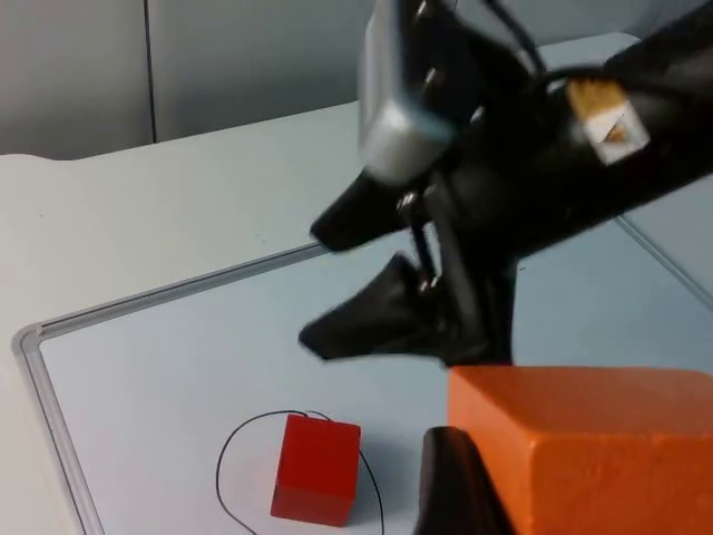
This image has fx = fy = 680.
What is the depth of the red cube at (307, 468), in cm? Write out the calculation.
Actual size: about 4.9 cm
Edge pixels: (278, 464), (356, 477)
Apparent size = sqrt((356 - 278)^2 + (477 - 464)^2) = 79 px
Distance from the camera = focal length * actual size / apparent size = 680 * 4.9 / 79 = 42.2 cm
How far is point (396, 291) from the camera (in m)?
0.274
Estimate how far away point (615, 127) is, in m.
0.247
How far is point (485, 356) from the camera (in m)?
0.257
